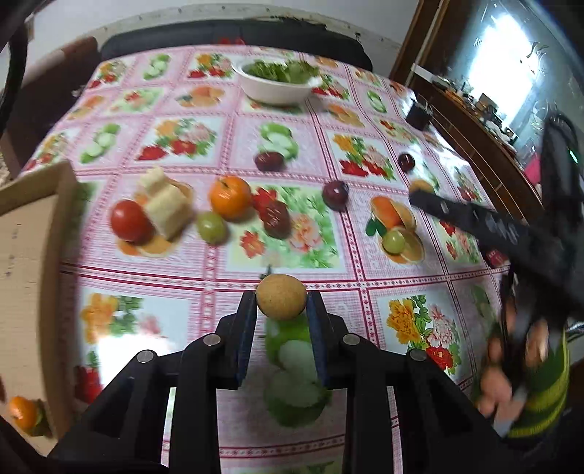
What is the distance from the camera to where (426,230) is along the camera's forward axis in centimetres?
23.5

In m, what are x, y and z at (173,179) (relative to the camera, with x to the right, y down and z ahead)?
(-0.109, -0.061, 0.204)

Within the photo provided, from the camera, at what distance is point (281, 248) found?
18.6 cm

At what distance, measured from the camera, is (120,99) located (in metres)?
0.272

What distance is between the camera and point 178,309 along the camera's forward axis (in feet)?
0.465

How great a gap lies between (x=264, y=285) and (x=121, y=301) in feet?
0.372

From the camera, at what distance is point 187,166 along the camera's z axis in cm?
21.6

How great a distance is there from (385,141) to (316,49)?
1.235 meters

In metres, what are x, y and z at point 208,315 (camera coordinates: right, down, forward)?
(-0.050, 0.053, 0.145)

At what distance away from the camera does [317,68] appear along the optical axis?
29.9 cm

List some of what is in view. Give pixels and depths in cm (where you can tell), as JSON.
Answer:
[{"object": "small tan round fruit", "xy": [281, 297], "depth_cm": 11.4}, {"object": "cardboard box", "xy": [29, 255]}]

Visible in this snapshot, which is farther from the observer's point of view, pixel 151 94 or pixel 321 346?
pixel 151 94

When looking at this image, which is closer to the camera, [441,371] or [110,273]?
[441,371]

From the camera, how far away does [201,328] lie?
139mm

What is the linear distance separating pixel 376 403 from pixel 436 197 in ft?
0.503

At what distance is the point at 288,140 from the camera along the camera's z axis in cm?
26.9

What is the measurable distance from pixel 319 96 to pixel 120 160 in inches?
14.47

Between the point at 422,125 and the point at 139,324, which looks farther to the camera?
the point at 422,125
